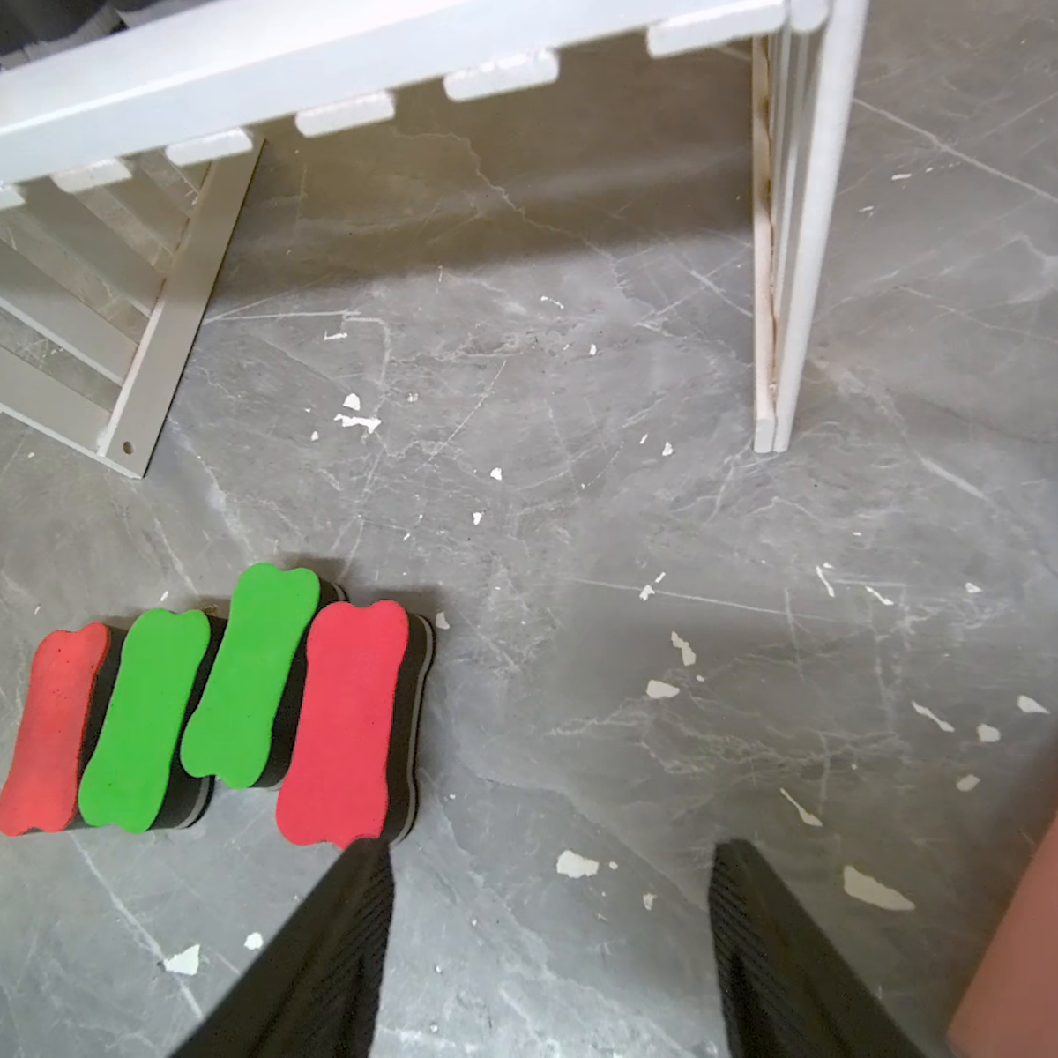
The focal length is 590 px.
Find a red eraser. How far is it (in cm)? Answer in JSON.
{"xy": [347, 791], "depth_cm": 18.1}
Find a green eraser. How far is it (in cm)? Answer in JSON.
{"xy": [242, 729], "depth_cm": 20.2}
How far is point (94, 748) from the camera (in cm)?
22.2
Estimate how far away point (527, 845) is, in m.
0.180
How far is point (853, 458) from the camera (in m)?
0.194
